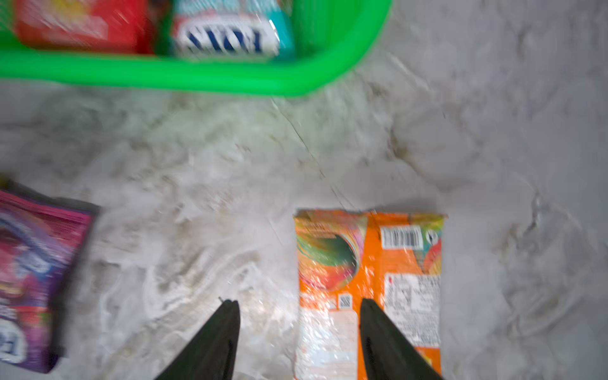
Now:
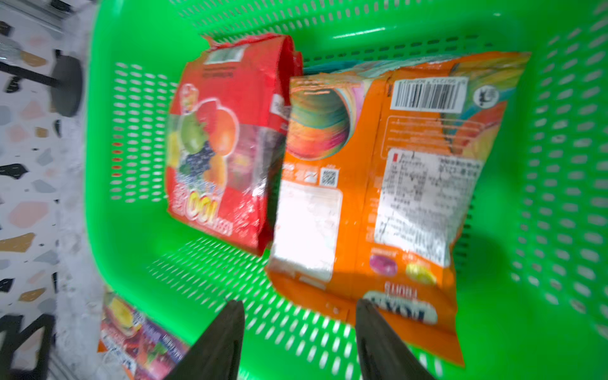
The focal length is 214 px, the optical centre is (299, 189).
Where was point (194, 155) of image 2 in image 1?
out of view
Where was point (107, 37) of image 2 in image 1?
out of view
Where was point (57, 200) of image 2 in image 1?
out of view
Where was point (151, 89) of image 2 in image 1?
out of view
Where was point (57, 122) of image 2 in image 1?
out of view
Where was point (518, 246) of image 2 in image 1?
[334, 36]
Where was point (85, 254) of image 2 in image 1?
out of view
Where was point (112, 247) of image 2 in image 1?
out of view
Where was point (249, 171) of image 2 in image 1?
out of view
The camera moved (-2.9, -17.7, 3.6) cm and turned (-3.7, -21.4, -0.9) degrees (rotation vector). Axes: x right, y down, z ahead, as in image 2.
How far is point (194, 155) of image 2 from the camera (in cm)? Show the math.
Match in image 1: out of view, so can't triangulate
Depth by eye ≈ 19.5 cm
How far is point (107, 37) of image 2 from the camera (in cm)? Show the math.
Match in image 1: out of view, so can't triangulate
Depth by eye ≈ 19.5 cm
